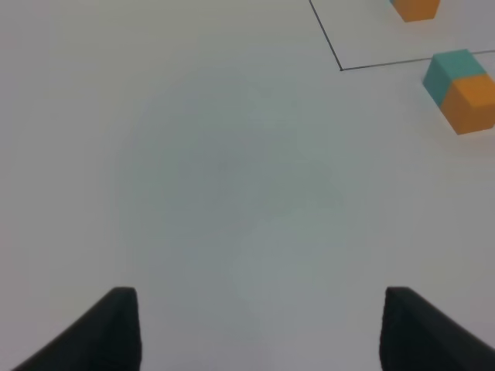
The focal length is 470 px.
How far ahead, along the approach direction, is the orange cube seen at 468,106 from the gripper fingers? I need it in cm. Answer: about 34.9 centimeters
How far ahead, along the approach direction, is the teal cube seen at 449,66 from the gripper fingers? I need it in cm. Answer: about 39.6 centimeters
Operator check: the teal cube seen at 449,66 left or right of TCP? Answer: right
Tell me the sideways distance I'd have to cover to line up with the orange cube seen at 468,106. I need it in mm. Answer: right 208 millimeters
